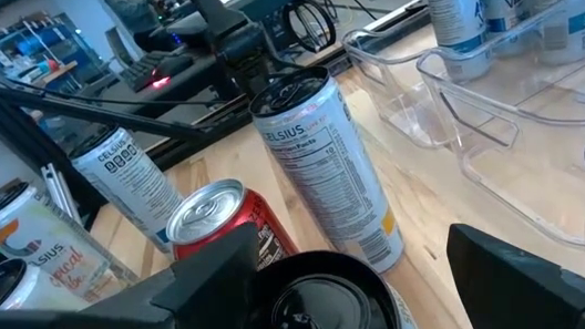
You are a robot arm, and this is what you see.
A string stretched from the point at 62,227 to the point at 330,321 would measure 0.341 m.
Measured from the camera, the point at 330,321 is 0.116 m away.
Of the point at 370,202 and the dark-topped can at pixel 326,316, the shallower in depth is the dark-topped can at pixel 326,316.
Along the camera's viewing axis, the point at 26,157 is 0.614 m out.
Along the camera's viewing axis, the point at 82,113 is 0.637 m out.
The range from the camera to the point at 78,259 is 0.371 m.
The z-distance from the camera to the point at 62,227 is 0.363 m.
